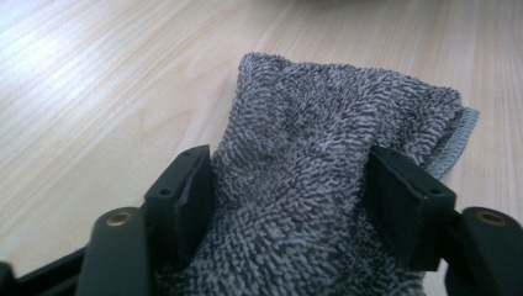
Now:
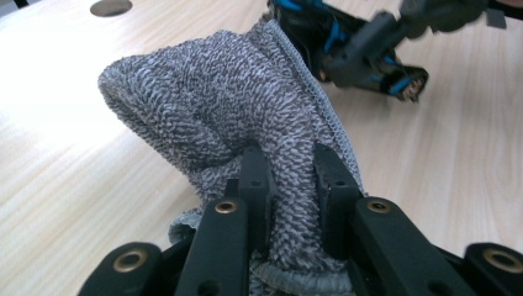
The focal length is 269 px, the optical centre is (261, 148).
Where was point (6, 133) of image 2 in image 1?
out of view
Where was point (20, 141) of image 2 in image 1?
out of view
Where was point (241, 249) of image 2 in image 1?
on the gripper
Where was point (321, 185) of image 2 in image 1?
on the gripper
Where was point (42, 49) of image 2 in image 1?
out of view
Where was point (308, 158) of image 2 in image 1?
moved
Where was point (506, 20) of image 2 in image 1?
out of view
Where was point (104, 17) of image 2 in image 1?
out of view
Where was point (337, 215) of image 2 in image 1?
on the gripper
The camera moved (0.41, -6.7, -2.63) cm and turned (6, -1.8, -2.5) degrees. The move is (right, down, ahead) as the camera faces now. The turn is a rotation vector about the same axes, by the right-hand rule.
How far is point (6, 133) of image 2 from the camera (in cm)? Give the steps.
Same point in image 1: out of view, so can't triangulate
Depth by eye ≈ 21.1 cm
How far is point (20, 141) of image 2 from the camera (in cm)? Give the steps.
Same point in image 1: out of view, so can't triangulate
Depth by eye ≈ 20.7 cm
